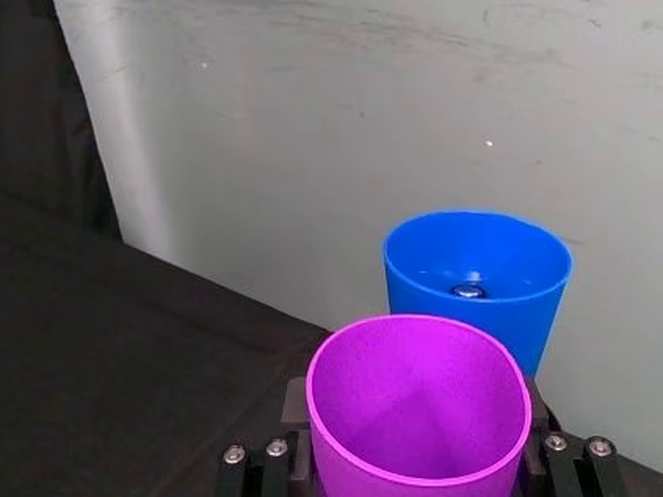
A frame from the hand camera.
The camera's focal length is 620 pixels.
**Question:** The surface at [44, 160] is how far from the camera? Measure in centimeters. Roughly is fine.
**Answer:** It's roughly 87 cm from the lens.

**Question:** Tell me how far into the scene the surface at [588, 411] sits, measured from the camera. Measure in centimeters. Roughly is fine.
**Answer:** Somewhere near 73 cm.

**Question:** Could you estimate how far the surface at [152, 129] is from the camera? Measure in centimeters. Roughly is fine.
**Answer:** It's 96 cm away.

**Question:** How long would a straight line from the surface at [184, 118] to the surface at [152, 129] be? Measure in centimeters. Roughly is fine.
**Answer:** I'd say 8 cm.

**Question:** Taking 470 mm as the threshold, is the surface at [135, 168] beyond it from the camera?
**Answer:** Yes.

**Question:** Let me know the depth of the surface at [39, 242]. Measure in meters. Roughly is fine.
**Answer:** The camera is 0.57 m from the surface at [39, 242].

